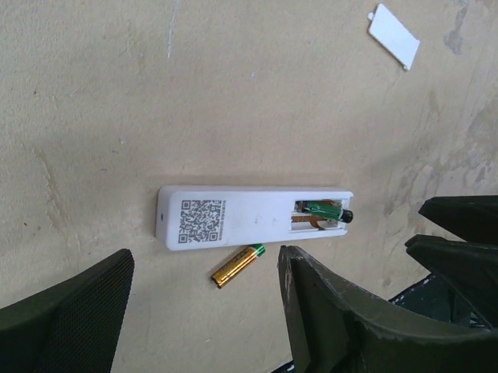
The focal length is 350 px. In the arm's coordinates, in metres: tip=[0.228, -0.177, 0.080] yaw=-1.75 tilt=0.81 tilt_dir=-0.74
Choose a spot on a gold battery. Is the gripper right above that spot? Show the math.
Gold battery: pixel (255, 250)
Going straight down, the gripper lands at: (169, 224)
Offset right in the image ≈ 0.068 m
Offset up in the image ≈ -0.030 m
Image right, in the arm's axes = (cos(yaw), sin(yaw)) = (cos(-1.75), sin(-1.75)) = (-0.178, -0.984)
Image up, in the arm's axes = (-sin(yaw), cos(yaw)) = (0.984, -0.178)
Move = offset right × image right + offset up × image up = 0.068 × (-0.178, -0.984) + (-0.030) × (0.984, -0.178) = (-0.042, -0.062) m
Goal = tip + move = (0.228, -0.177) + (-0.042, -0.062) = (0.186, -0.239) m
Length of the move = √((-0.042)² + (-0.062)²) = 0.075 m
Lined up (within 0.02 m)? 0.075 ≥ 0.02, so no
